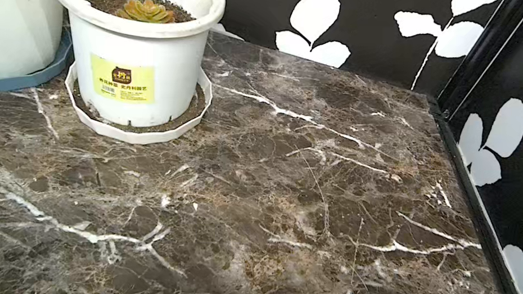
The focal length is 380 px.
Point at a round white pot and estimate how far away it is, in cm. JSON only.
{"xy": [138, 62], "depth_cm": 37.8}
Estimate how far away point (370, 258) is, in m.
0.418
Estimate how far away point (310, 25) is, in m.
0.669
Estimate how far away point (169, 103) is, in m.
0.435
